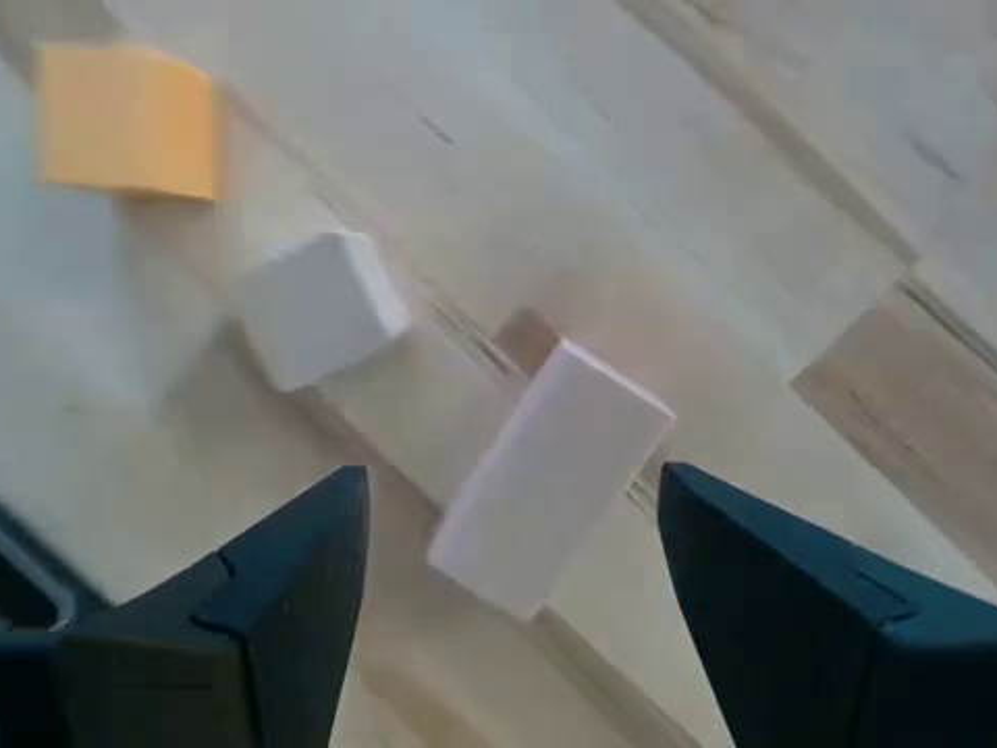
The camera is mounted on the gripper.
To align with the stationary gripper, must the tan bar move right? True or false?
Answer:
False.
The gripper stays where it is. In which sideways direction in the picture should the small tan cube near column 125, row 121 be moved to line up with it?
Answer:
Right.
Gripper should approach the small tan cube near column 125, row 121. Up or down in the image?
Answer:
Up.
From the small tan cube near column 125, row 121, which vertical direction in the image leads to the tan bar? Say up or down.
Answer:
Down.
